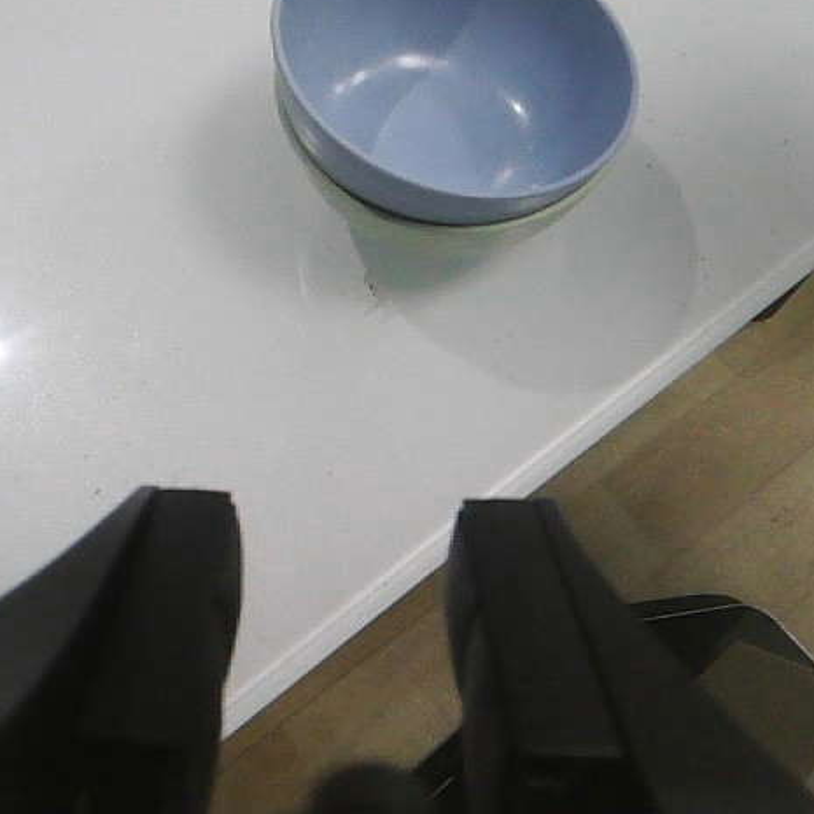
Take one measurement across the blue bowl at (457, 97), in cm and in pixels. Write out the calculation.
Actual span: about 12.1 cm
Edge pixels: (280, 98), (634, 98)
Span in the image = 634 - 280 = 354 px
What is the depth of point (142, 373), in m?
0.330
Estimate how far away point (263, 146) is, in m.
0.373
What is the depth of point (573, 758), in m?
0.075
